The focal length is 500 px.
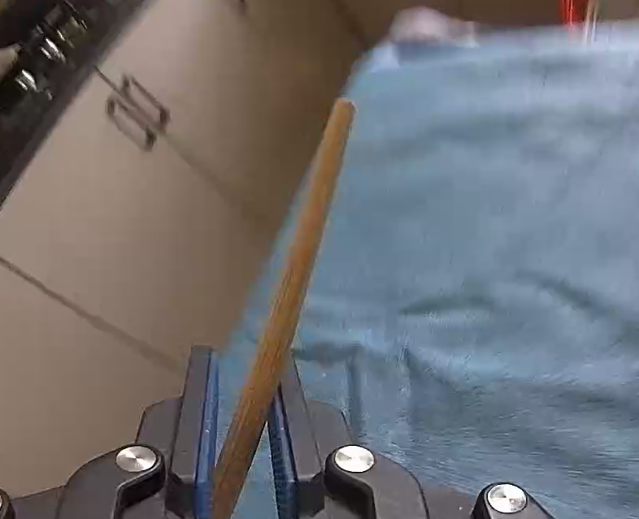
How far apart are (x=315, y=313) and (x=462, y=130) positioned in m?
0.140

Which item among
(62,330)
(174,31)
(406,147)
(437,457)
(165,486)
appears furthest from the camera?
(174,31)

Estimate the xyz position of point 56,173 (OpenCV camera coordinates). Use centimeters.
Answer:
(-45.0, -14.7, 76.7)

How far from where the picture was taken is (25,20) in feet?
2.844

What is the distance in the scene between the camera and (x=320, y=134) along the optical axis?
53.25 inches

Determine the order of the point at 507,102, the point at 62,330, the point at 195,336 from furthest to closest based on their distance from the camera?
the point at 195,336 > the point at 62,330 > the point at 507,102

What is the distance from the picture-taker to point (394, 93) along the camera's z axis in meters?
0.340

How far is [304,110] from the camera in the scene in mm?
1295

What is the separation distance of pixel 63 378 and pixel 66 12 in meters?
0.800

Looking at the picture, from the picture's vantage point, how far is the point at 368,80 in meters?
0.363

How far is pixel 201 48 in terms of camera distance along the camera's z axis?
1000mm

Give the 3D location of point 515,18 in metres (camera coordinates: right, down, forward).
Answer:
(0.577, -0.653, 1.207)

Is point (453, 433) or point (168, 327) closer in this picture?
point (453, 433)

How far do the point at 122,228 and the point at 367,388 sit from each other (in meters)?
0.768

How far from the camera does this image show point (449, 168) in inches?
11.07

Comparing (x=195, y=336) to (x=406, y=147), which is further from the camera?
(x=195, y=336)

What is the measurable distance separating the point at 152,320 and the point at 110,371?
13.6 centimetres

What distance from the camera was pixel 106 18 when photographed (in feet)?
2.882

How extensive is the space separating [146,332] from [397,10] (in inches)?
44.63

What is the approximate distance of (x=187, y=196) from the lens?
1.007 m

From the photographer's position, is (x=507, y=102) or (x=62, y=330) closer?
(x=507, y=102)

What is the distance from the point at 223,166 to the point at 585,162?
931 millimetres

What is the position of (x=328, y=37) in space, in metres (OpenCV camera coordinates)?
(0.044, -0.644, 1.362)
